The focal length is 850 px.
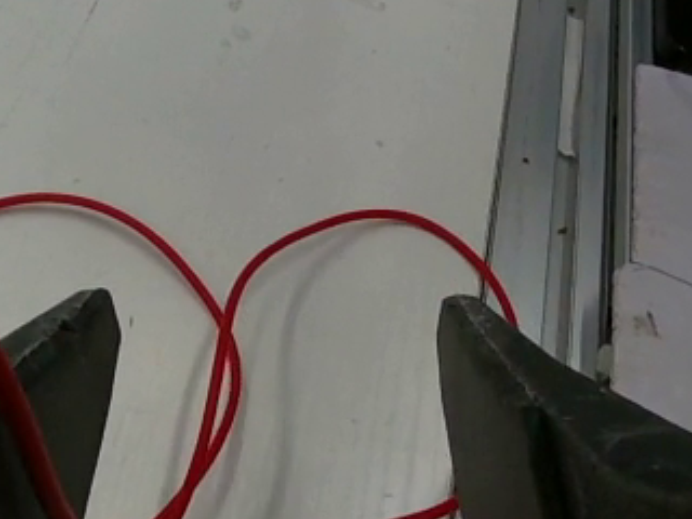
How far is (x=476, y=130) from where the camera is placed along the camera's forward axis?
0.30m

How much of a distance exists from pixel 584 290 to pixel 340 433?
95 millimetres

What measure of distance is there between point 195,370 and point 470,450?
132 millimetres

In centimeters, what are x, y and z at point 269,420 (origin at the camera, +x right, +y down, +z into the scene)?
(-2.2, 4.5, 24.1)

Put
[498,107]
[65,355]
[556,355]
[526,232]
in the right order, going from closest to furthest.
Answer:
[65,355] → [556,355] → [526,232] → [498,107]

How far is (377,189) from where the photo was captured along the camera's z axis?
285 millimetres

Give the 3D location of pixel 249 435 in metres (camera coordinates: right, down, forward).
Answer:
(-0.027, 0.049, 0.238)

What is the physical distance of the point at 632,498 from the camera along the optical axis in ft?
0.21

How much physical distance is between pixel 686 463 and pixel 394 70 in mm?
251

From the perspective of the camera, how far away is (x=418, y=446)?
0.24m

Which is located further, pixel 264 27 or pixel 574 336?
pixel 264 27

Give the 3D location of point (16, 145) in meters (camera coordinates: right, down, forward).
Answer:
(-0.109, -0.038, 0.274)

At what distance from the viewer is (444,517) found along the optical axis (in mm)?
235

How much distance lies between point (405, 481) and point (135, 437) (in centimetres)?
7.5

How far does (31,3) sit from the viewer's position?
30.5 centimetres

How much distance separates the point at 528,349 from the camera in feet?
0.38

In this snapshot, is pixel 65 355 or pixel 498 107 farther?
pixel 498 107

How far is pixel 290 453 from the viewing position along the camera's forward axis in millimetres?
237

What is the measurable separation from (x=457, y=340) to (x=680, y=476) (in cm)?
6.6

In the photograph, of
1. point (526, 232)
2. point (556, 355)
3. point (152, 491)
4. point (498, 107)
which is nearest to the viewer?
point (152, 491)

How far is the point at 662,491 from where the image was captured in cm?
6.5

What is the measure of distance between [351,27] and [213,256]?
112mm

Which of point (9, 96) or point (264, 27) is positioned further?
point (264, 27)
